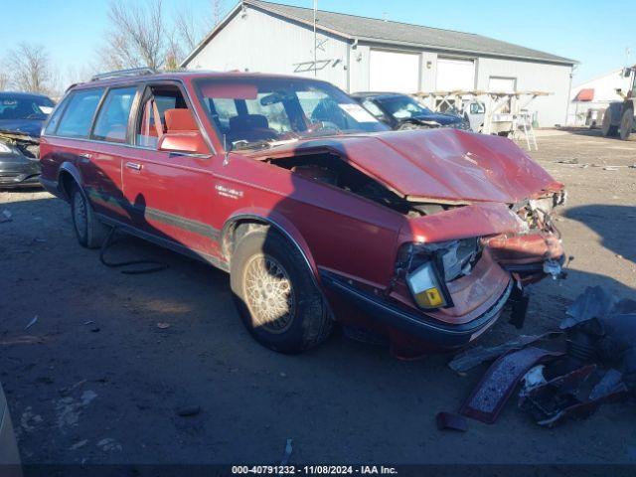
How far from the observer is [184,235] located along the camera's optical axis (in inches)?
148

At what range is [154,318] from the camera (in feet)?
12.3

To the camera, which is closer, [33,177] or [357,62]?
[33,177]

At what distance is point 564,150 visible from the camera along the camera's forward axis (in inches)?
659

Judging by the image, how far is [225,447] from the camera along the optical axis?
7.82ft

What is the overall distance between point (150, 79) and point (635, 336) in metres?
4.05

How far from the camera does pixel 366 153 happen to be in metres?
2.86

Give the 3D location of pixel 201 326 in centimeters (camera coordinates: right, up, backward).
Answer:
(-87, -66, -362)

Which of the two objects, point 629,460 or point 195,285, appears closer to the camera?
point 629,460

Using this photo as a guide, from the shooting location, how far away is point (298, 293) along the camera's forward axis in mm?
2877

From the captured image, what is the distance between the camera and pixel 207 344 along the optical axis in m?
3.36

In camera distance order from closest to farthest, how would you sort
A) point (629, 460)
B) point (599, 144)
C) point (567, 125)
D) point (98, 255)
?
point (629, 460) → point (98, 255) → point (599, 144) → point (567, 125)

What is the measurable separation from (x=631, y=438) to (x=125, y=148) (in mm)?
4193

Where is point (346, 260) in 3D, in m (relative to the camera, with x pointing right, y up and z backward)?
(0.15, -0.12, -2.62)

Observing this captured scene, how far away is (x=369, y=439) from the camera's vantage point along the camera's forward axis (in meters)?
2.45

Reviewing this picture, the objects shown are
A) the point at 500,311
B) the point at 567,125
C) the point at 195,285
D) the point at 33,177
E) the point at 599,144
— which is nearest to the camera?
the point at 500,311

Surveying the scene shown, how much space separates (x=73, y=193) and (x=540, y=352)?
16.7 ft

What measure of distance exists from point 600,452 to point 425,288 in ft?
3.77

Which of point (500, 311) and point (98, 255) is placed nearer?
point (500, 311)

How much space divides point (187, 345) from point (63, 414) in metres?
0.91

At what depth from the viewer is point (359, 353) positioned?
10.6 ft

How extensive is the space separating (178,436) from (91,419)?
1.65ft

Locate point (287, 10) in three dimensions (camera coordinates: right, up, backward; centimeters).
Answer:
(-148, 1112, -2361)
